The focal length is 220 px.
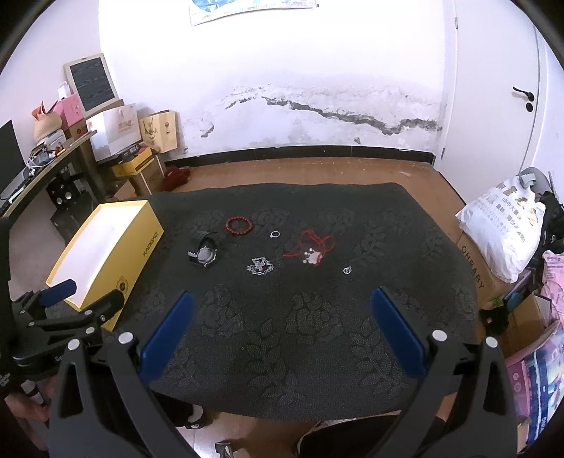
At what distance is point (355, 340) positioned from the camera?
0.301m

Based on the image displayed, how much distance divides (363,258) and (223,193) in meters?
0.436

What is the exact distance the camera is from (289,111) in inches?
57.49

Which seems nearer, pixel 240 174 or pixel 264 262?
pixel 264 262

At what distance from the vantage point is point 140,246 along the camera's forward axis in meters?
0.424

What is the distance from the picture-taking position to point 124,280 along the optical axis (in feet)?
1.209

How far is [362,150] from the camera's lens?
63.68 inches

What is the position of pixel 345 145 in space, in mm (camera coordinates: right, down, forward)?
(509, -696, 1610)

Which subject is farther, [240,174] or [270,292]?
[240,174]

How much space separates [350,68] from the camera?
1.172 meters

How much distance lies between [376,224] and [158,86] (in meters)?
1.874

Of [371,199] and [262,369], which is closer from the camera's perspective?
[262,369]

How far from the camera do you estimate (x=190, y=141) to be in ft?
5.365

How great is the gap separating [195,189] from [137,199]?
89.1cm

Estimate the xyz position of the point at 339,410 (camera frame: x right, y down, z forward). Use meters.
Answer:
(0.081, 0.257, 0.221)

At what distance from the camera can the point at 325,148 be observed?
164.1cm

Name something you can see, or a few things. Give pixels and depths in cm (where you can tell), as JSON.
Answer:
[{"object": "watch", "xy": [204, 253], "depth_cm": 41.7}, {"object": "black handle", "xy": [530, 96]}, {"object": "cluttered desk", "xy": [39, 159]}, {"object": "white sack", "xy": [504, 226]}]

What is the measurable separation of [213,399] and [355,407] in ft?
0.694
